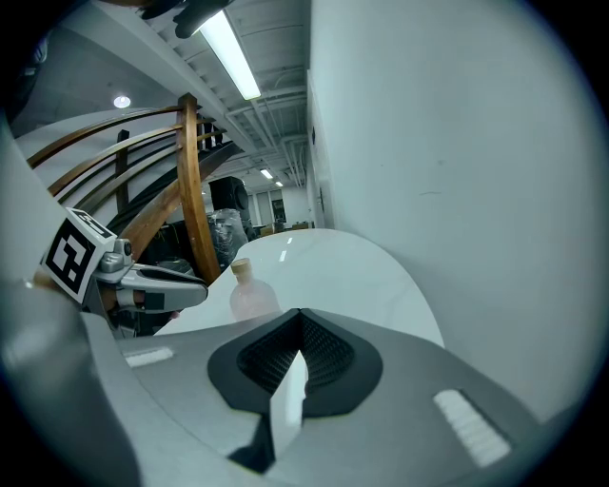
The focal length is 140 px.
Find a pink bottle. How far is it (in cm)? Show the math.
Pixel: (248, 293)
Opposite edges: (243, 257), (257, 316)
Apparent size = √((257 − 243)² + (316 − 257)²) = 61 px
True size ≈ 8.6 cm
Distance from the camera = focal length × true size / apparent size = 140 × 8.6 / 61 = 19.7 cm
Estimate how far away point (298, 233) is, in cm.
92.7
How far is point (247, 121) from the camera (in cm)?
178.2
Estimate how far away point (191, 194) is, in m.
1.000
